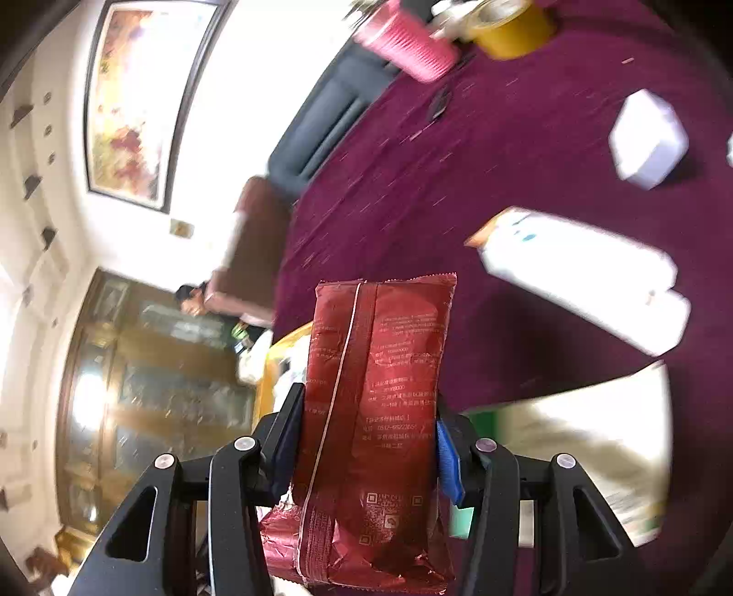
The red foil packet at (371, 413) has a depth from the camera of 9.1cm.
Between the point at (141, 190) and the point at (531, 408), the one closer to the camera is the point at (531, 408).
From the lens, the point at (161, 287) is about 286.1cm away.
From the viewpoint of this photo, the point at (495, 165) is 20.0cm away.
